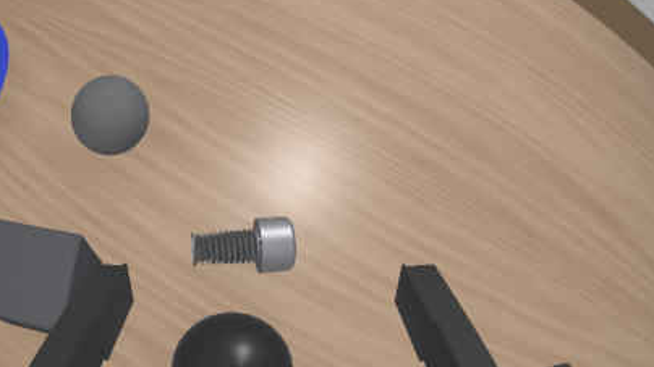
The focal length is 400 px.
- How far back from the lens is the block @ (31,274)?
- 14.5 centimeters
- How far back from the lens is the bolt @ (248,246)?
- 21.1 centimeters
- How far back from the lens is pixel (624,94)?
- 48.5 centimeters
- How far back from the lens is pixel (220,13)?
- 32.1 centimeters
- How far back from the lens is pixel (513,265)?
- 28.3 centimeters
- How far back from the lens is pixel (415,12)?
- 40.2 centimeters
